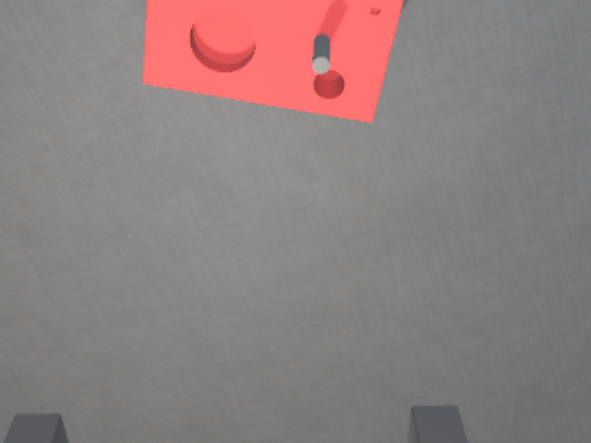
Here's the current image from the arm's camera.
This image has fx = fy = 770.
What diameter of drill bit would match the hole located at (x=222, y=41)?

3.2 cm

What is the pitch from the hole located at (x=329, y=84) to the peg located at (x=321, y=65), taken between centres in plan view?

2.2 cm

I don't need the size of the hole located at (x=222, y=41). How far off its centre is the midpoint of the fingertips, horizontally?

4.3 cm

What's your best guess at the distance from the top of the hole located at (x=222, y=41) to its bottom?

1.0 cm

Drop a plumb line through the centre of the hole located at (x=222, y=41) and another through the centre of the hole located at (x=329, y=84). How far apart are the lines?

5.5 cm

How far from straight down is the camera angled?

35 deg

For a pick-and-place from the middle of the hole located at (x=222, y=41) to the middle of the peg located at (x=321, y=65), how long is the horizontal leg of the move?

4.7 cm

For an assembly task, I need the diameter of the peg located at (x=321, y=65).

0.8 cm

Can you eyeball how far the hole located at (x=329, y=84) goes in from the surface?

2.2 cm

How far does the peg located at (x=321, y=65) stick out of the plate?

2.7 cm

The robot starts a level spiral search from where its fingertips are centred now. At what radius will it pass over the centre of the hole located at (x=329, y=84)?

5.0 cm

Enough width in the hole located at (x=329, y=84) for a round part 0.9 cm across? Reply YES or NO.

YES

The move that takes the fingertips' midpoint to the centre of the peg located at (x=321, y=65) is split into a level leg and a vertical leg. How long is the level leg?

2.8 cm

